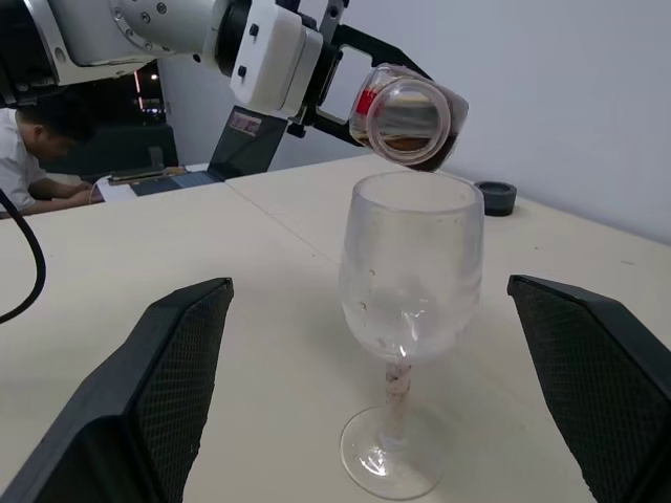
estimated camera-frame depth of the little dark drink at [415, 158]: 21.2 cm
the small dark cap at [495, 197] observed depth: 61.2 cm
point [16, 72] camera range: 23.8 cm
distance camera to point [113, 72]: 26.3 cm
